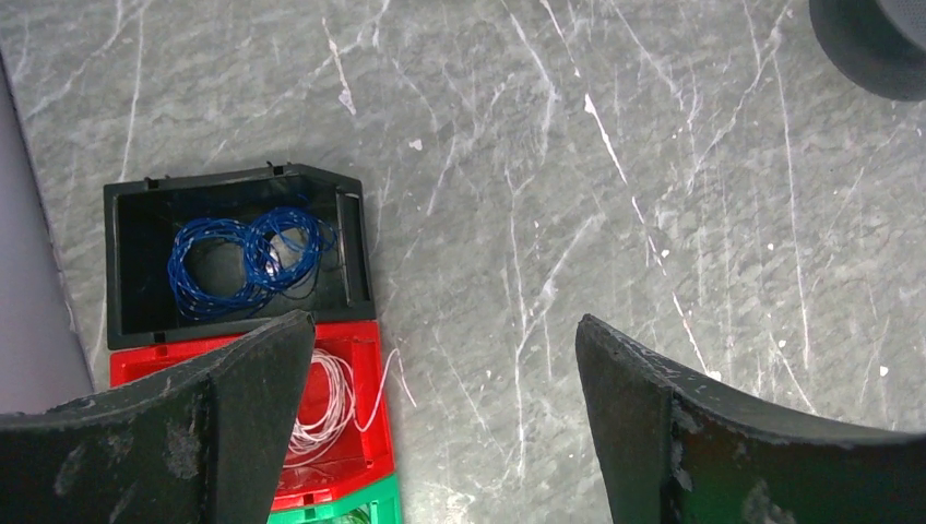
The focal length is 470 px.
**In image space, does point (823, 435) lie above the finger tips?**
No.

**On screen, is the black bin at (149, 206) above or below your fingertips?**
In the image, the black bin at (149, 206) is above the fingertips.

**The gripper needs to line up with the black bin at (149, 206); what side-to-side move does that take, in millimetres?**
235 millimetres left or so.

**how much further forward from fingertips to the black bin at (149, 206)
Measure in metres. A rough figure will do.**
About 0.18 metres along the axis.

